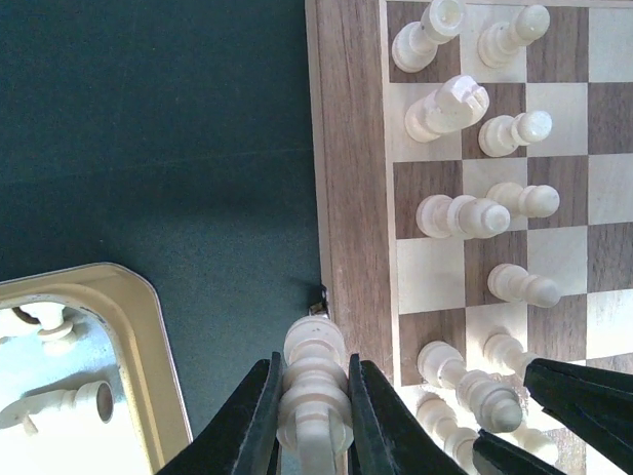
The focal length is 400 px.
<question>How far away does the spot at (88,303) sit from the point where this was shot? (Unit: centimetres) Round it.</question>
<answer>11</answer>
<question>How far away does the checkered wooden board @ (344,147) sit from the point where this was shot? (Unit: centimetres) Round it.</question>
<answer>15</answer>
<question>How far away does the dark worktop @ (140,116) sit from the point where this was shot? (Unit: centimetres) Round it.</question>
<answer>16</answer>
<question>How far away does the spot at (586,21) sit from the point where this was shot? (Unit: centimetres) Round it.</question>
<answer>17</answer>
